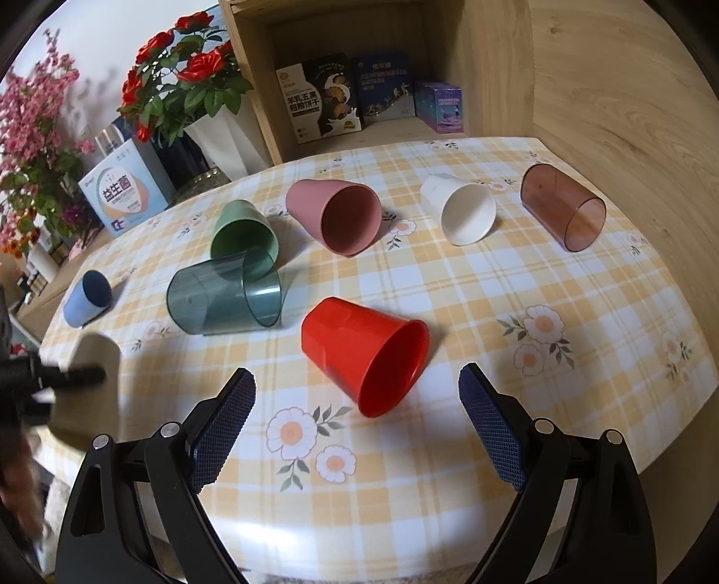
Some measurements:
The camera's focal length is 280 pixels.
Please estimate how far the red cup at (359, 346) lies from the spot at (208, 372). approximately 15.9 centimeters
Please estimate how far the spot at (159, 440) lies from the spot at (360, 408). approximately 10.7 centimeters
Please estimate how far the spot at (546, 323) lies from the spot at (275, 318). approximately 23.5 centimeters
